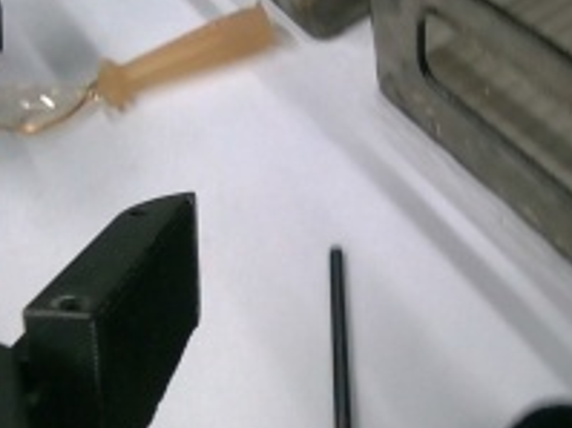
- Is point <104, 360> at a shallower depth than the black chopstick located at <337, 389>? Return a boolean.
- True
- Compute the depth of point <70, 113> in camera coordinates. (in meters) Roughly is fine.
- 0.28 meters.
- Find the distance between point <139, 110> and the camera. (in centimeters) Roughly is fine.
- 28 centimeters.
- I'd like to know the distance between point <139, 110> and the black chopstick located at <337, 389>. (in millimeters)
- 152 millimeters.
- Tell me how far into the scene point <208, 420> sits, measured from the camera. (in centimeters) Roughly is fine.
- 19 centimeters.
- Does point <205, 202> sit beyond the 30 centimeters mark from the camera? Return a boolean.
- False
